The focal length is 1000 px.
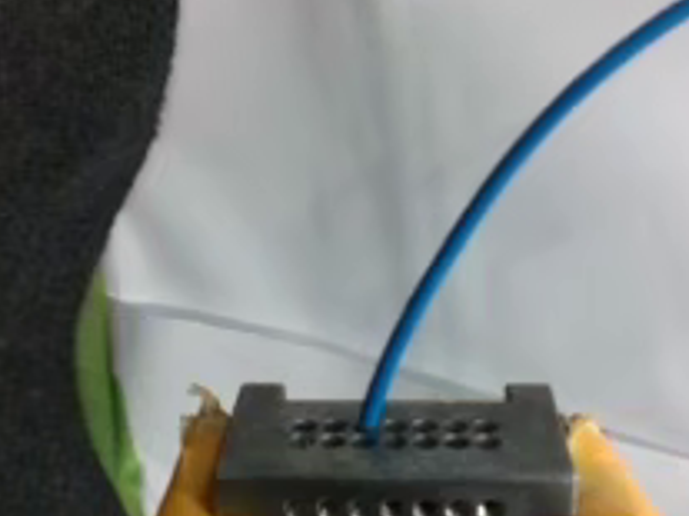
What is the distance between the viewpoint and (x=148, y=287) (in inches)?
20.82

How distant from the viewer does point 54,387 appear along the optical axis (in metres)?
0.533

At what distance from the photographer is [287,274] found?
19.09 inches

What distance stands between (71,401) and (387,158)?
238mm

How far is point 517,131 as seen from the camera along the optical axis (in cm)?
39.9

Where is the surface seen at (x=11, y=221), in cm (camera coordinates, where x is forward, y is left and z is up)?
(43.4, 14.1, 1.5)

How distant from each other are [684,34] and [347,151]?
5.95 inches

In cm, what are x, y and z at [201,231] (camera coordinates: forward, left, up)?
(50.1, 7.1, 1.3)

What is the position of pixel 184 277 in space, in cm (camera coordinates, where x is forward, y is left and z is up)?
(51.6, 8.2, -1.0)

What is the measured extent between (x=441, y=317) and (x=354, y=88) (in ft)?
0.351

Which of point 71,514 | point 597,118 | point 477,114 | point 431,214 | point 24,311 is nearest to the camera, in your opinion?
point 597,118

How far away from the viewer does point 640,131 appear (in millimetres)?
371

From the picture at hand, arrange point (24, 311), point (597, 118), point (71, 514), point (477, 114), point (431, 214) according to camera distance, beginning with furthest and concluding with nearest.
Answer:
point (71, 514) > point (24, 311) > point (431, 214) > point (477, 114) > point (597, 118)

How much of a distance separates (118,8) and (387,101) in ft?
0.386

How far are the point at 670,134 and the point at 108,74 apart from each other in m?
0.231

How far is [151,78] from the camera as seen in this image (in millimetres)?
455

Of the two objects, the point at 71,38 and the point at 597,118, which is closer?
the point at 597,118

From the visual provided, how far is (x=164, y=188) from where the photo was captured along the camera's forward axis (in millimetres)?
503

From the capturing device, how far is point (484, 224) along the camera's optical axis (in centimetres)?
41.9

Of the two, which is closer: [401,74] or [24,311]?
[401,74]

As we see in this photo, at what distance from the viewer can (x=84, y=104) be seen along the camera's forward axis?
1.409 ft

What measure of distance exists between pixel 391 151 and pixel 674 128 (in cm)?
12.1

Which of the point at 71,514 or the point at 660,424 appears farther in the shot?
the point at 71,514
